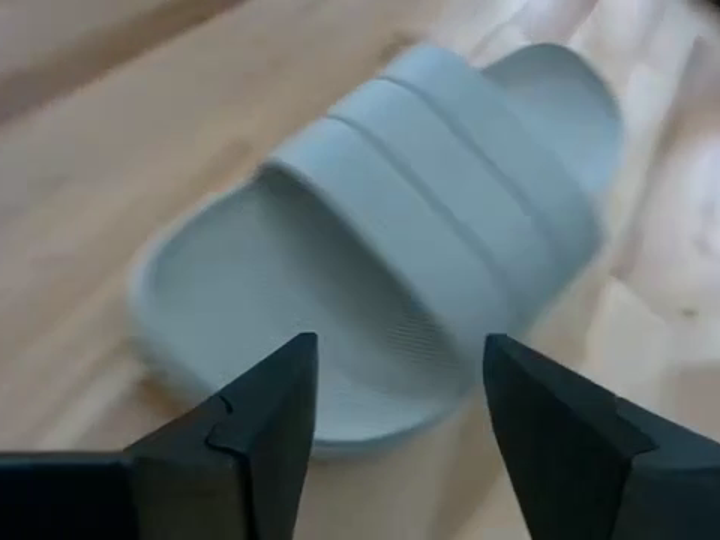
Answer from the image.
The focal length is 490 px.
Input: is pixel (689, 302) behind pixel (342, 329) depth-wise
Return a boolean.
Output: true
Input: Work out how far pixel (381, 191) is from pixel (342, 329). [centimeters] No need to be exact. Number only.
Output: 4
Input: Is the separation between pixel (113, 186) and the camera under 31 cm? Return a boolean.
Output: true
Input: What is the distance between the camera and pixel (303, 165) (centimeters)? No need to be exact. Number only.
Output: 14
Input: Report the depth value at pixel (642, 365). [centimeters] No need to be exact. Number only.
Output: 23
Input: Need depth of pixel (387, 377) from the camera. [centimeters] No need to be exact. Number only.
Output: 14
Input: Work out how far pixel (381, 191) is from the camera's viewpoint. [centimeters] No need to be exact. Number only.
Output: 14
